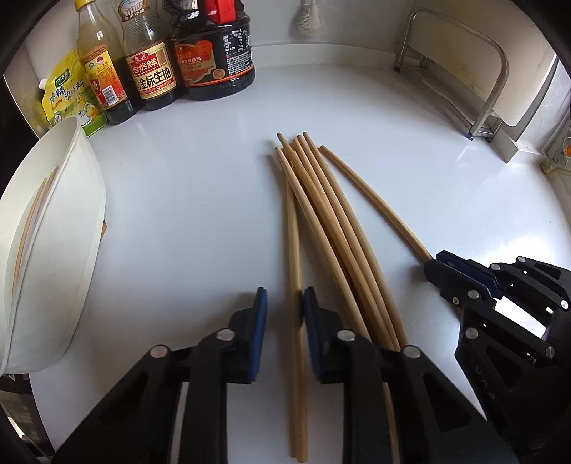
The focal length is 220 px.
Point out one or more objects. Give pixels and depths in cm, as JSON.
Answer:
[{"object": "white counter", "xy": [196, 214], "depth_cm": 15.4}]

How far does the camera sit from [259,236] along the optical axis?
14.6cm

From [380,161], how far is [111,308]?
10.16 inches

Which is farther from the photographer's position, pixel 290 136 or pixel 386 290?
pixel 290 136

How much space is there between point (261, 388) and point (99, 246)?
0.175 meters

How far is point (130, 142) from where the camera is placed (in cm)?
20.1

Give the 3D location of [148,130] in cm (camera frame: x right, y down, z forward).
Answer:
(-17.0, -13.5, 20.9)

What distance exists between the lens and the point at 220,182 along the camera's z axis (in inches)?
6.55

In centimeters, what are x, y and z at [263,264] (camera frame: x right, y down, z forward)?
(-1.4, 1.6, 13.8)

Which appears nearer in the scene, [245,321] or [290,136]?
[245,321]

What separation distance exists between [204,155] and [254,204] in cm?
7.7

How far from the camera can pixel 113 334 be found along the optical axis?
0.112 m

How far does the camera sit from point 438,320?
0.118 meters

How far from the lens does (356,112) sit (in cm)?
21.2

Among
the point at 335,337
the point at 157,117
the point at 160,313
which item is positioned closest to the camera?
the point at 335,337

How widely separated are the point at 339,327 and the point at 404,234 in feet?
0.319

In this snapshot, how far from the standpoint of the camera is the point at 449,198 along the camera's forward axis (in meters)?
0.163

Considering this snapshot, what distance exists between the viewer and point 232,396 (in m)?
0.102
